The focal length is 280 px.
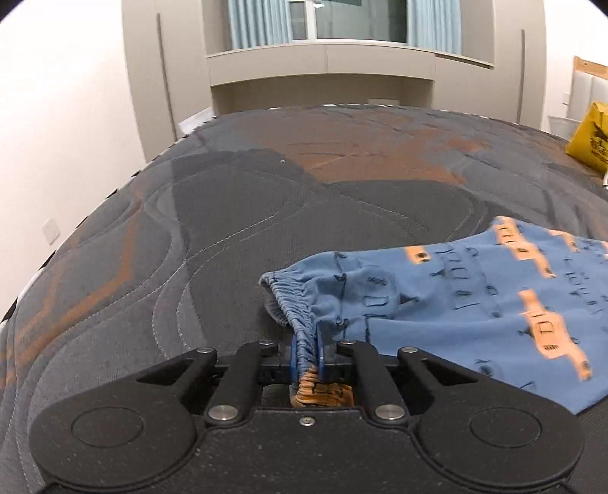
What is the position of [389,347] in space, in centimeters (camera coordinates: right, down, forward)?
(4.3, 4.4, 14.8)

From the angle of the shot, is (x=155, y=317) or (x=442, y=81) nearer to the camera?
(x=155, y=317)

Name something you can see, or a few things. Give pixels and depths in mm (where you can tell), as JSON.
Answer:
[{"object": "gathered elastic waistband", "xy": [296, 300], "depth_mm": 158}, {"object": "white wall", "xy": [68, 113]}, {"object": "yellow bag", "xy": [591, 137]}]

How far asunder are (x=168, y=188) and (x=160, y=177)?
0.086 metres

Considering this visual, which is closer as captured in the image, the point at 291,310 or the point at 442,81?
the point at 291,310

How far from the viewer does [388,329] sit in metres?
0.153

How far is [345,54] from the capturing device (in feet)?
4.089

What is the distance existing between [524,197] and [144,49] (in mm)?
1878

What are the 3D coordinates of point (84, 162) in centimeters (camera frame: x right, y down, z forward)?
(-109.1, -49.9, 100.3)

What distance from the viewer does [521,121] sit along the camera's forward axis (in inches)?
55.27

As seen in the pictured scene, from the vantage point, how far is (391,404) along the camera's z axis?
2.51 inches

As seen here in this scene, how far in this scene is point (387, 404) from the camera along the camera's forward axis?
0.064m

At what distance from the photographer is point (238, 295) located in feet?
0.783

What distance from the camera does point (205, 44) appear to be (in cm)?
116.0

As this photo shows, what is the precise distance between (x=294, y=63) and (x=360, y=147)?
113.6 centimetres

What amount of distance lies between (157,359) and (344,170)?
14.98 inches

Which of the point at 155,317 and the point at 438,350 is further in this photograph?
the point at 155,317

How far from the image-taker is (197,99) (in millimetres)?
1356
